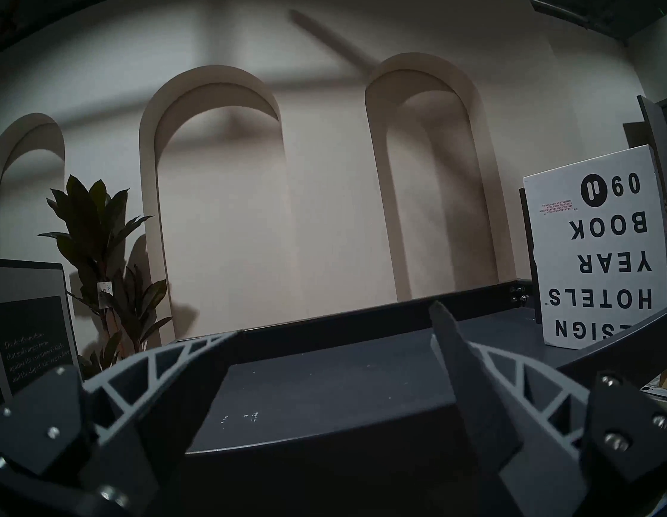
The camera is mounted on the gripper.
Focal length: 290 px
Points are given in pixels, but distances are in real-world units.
Q: Measure the straight-line distance from pixel column 140, row 15 to pixel column 157, row 61.
A: 0.45 metres
Q: Measure the straight-line distance from pixel column 135, row 303 to pixel column 429, row 304.
A: 1.46 metres
Q: Measure the straight-line distance from pixel column 509, row 46 to pixel column 600, row 188.
A: 2.31 metres
